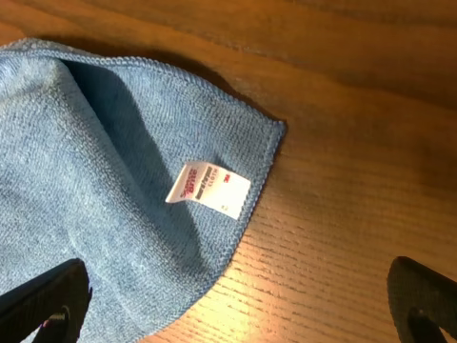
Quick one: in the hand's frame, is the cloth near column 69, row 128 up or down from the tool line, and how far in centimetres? up 2.9
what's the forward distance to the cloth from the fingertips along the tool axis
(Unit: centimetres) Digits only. 6.7
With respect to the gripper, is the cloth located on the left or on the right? left
